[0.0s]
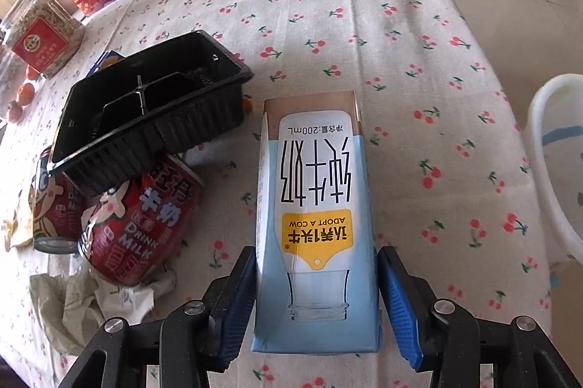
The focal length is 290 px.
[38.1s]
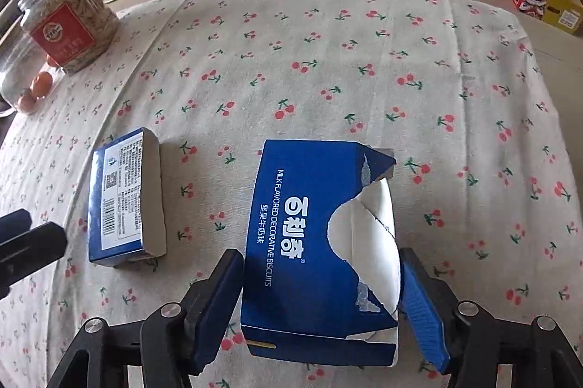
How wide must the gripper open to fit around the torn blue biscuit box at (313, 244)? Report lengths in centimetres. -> 6.0
